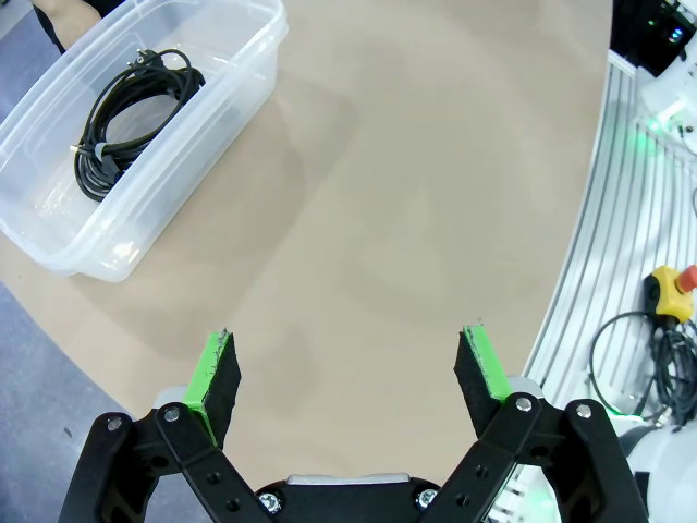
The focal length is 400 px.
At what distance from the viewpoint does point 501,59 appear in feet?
1.558

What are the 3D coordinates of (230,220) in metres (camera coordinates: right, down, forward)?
(-0.116, -0.046, 0.374)

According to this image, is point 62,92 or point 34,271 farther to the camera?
point 34,271

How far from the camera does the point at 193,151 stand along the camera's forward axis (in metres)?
0.329

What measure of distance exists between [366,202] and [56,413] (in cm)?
140.8

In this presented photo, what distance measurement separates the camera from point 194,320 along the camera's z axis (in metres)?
0.341

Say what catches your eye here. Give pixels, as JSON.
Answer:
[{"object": "clear plastic bin", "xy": [234, 104]}]

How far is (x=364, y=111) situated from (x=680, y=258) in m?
0.652

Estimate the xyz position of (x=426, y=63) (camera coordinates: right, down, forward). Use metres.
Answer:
(0.101, -0.264, 0.458)

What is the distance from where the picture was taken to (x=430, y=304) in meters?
0.359

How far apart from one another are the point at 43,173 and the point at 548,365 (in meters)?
0.691

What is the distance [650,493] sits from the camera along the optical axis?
0.826 ft

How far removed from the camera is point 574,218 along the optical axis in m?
0.401

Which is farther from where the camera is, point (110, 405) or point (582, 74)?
point (110, 405)

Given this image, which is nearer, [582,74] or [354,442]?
[354,442]

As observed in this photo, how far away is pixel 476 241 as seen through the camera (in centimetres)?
38.3

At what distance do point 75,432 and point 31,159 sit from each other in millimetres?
1188

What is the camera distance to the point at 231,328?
1.120ft
